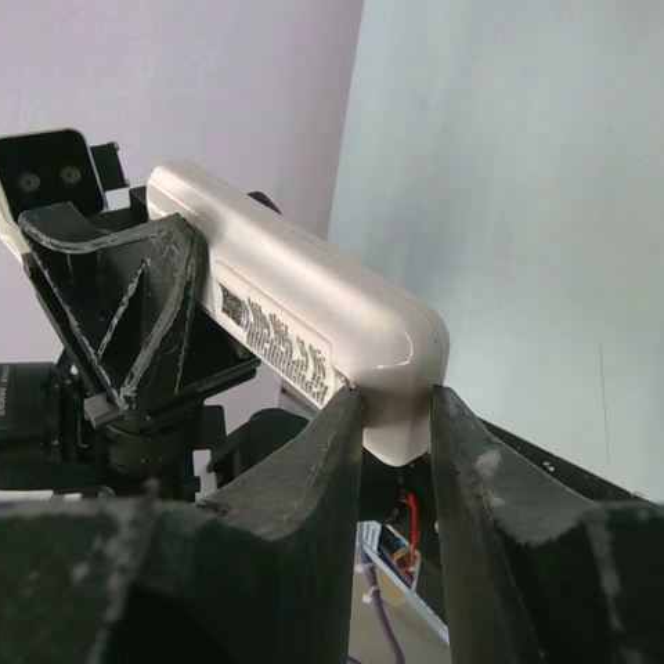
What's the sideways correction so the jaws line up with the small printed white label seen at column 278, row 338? Left 1.3 inches
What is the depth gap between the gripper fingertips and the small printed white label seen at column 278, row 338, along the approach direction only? 0.9 inches
